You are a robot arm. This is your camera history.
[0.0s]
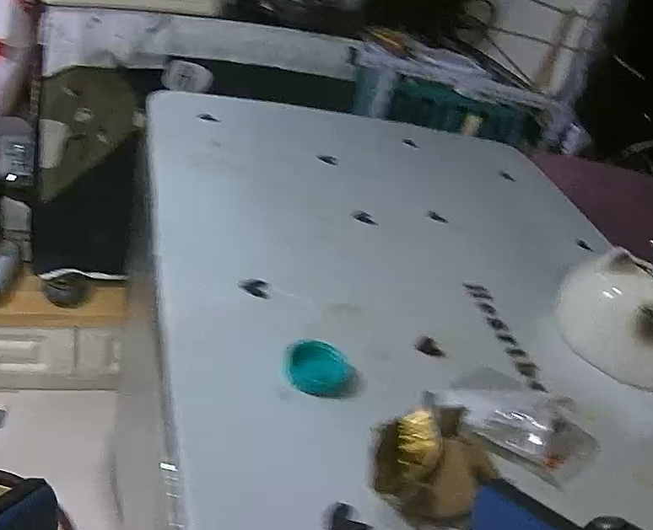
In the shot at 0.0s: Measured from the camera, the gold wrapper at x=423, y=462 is 38.6 centimetres away.
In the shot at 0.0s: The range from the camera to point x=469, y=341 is 58.6 centimetres.
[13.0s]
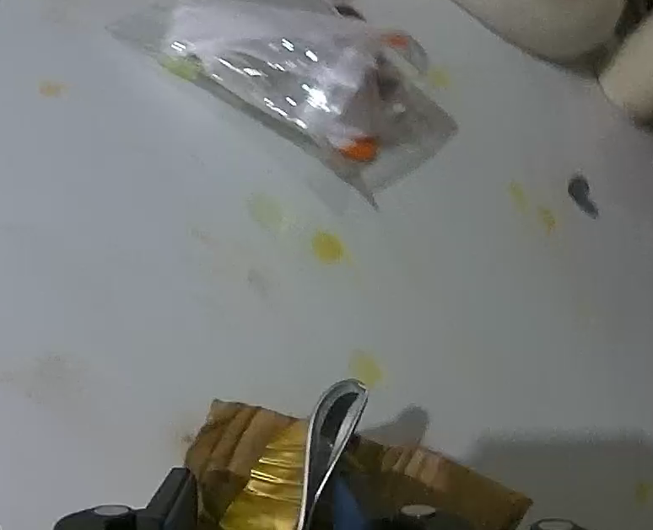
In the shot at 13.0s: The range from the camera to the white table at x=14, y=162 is 19.5 centimetres.
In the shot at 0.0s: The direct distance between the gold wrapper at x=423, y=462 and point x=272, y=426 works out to 11.2 centimetres.
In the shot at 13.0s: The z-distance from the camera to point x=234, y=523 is 12.8 centimetres.
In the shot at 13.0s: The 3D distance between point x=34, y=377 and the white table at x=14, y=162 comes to 7.7 centimetres.
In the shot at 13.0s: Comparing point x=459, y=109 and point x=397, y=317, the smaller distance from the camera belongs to point x=397, y=317.
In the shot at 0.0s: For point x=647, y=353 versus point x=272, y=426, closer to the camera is point x=272, y=426.
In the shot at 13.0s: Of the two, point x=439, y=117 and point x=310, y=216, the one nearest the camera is point x=310, y=216.
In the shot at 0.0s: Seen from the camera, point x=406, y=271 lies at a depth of 66.3 centimetres.
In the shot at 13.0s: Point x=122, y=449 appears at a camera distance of 17.6 centimetres.
